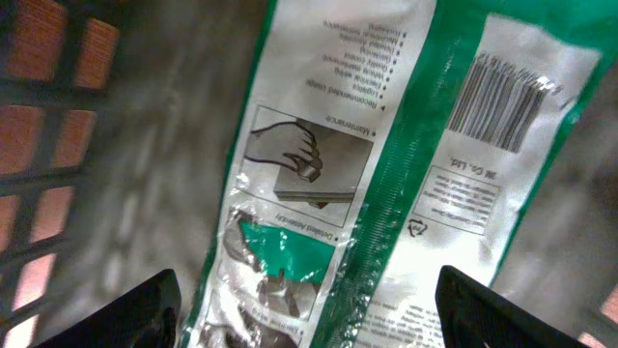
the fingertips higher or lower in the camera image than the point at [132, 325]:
higher
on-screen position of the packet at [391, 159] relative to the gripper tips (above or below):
above
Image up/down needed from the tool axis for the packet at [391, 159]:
up
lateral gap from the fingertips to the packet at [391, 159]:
right: 35 mm
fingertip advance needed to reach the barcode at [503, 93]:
58 mm
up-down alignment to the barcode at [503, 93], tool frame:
up: 46 mm
